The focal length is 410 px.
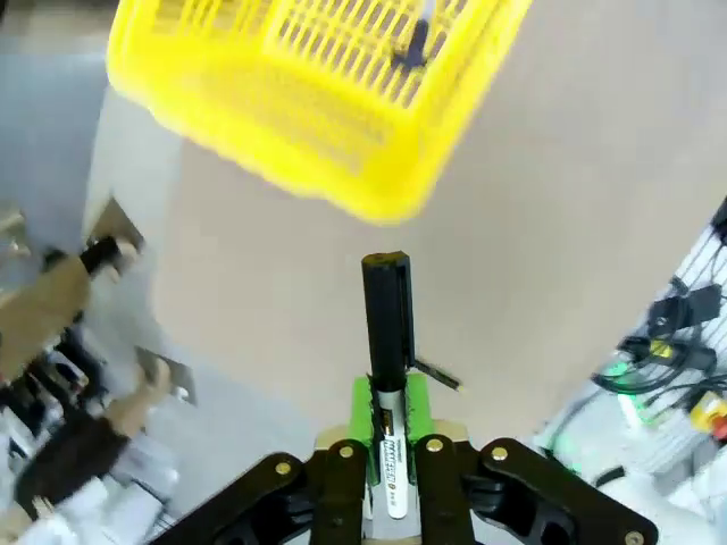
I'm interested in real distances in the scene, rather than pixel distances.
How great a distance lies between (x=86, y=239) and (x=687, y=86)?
2.294 metres

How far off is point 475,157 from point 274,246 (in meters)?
0.259

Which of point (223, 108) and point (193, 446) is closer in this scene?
point (223, 108)

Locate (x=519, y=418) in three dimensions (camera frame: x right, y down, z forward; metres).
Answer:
(0.223, 0.200, 0.528)

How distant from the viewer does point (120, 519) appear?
8.765 ft

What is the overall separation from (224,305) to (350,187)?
37.7 cm

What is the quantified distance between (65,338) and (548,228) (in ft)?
9.274

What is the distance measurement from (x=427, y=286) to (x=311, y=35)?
0.306m

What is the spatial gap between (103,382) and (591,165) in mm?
2812

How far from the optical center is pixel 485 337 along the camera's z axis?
1.591 ft

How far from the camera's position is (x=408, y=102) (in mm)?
382

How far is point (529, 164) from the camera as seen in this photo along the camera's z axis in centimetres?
38.6

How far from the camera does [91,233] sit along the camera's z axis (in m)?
1.753

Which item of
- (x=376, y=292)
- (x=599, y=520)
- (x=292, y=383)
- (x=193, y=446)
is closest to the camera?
(x=599, y=520)

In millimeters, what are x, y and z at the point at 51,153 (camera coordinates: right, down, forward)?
(-1612, -639, 1639)

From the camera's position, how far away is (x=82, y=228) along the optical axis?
1780 mm

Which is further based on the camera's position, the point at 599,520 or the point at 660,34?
the point at 660,34

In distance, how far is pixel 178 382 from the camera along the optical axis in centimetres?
203.8

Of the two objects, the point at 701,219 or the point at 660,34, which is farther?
the point at 701,219

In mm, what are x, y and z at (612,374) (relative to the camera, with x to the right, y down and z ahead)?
(433, 168, 604)

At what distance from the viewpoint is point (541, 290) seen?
0.441m

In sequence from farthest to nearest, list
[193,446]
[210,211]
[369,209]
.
[193,446] → [210,211] → [369,209]

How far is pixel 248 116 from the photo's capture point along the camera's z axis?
272mm
